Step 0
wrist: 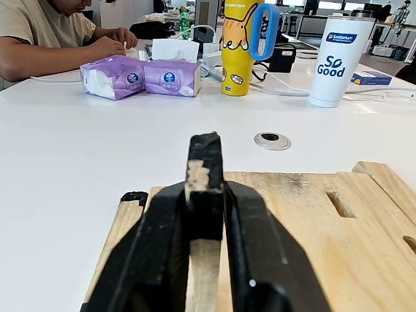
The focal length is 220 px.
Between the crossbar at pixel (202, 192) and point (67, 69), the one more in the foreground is the crossbar at pixel (202, 192).
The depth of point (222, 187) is 7.0 cm.
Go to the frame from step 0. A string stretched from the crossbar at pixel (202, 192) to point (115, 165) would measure 25.0 cm.
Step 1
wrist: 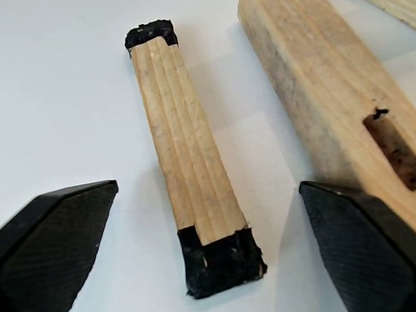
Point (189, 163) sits 9.1 cm from the camera.
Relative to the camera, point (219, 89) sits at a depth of 12.5 cm.
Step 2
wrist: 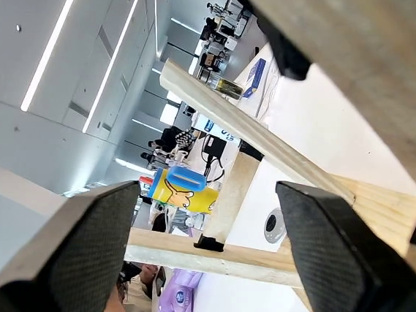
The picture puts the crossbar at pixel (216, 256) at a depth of 15.1 cm.
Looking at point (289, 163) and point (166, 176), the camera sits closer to point (289, 163).
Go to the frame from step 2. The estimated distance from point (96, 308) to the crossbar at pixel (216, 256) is 10.1 cm.
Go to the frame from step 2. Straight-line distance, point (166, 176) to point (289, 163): 36.6 cm.
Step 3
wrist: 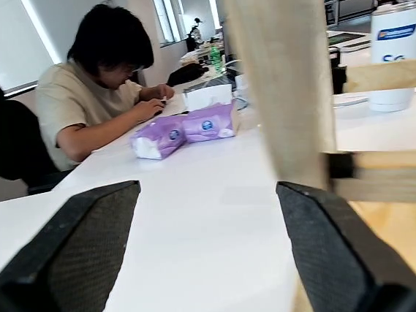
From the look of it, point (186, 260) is 24.4 cm from the camera.
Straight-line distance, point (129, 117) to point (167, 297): 67.4 cm.
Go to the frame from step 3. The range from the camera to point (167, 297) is 20.8 cm.
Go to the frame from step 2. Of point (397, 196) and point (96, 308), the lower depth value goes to point (96, 308).
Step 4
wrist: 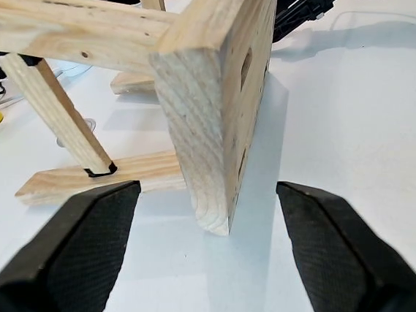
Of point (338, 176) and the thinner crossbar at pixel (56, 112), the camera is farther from point (338, 176).
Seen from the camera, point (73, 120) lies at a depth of 15.3 cm.
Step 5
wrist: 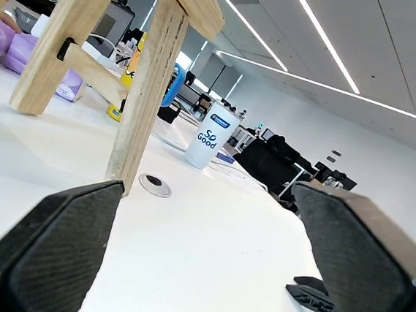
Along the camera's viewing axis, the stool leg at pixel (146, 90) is 21.3 cm out.
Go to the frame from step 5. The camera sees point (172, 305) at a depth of 17.9 cm.
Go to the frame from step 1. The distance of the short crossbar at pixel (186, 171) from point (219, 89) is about 5.8 cm.
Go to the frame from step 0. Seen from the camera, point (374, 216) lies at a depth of 20.3 cm.
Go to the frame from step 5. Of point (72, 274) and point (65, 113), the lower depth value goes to point (72, 274).
